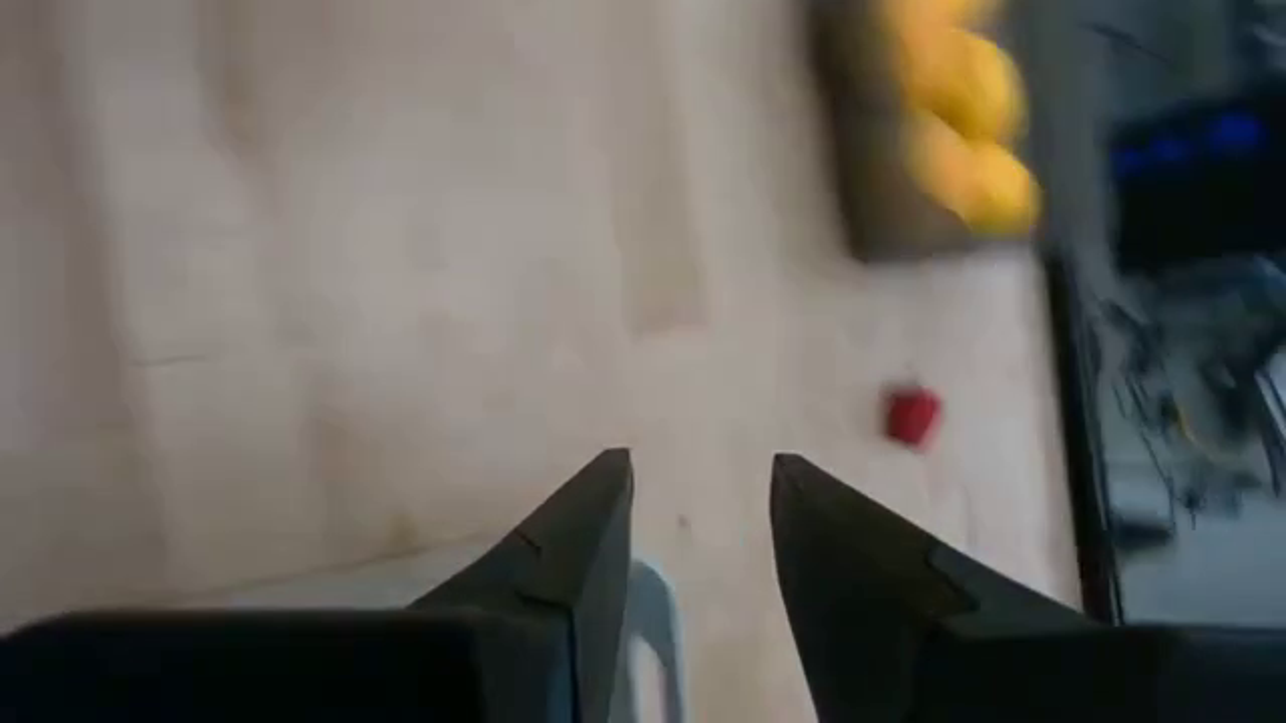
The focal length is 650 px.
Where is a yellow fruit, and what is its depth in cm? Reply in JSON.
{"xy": [979, 101], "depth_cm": 37.2}
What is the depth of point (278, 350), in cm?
23.7
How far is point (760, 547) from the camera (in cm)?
34.5
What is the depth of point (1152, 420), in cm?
229.0
